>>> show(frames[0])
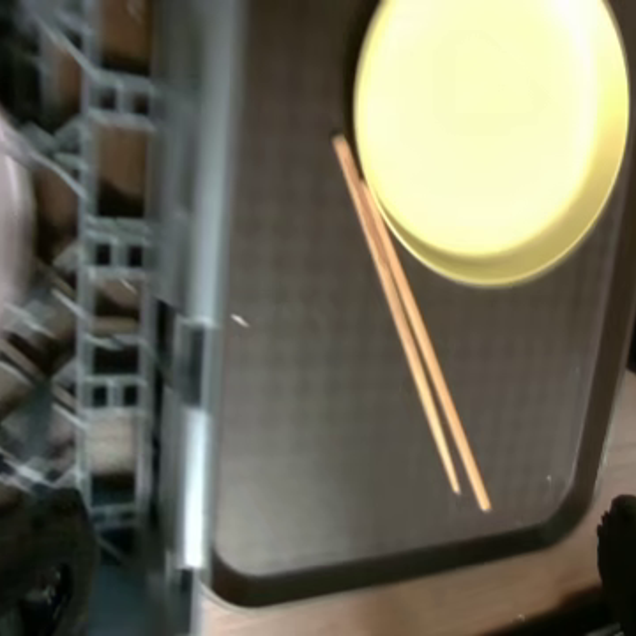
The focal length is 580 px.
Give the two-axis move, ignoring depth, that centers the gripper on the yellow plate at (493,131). right: 8.6 cm and up: 2.3 cm
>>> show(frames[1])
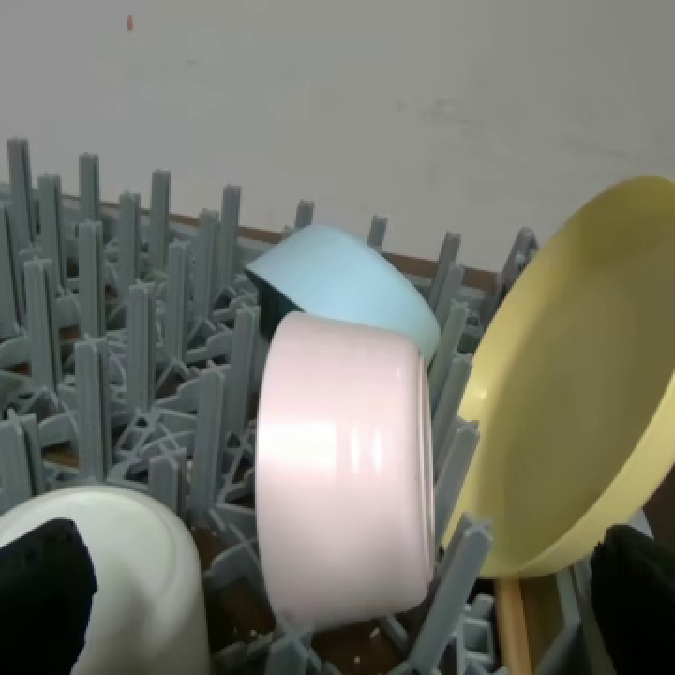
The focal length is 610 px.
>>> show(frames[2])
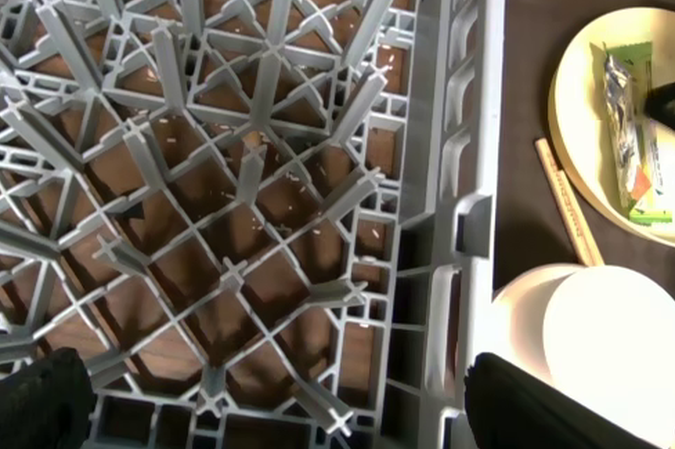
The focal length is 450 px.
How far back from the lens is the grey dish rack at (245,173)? 22.6 cm
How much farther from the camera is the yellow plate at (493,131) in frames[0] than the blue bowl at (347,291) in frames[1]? 4.5 cm
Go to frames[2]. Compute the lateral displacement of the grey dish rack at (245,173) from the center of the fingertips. left: 1.6 cm
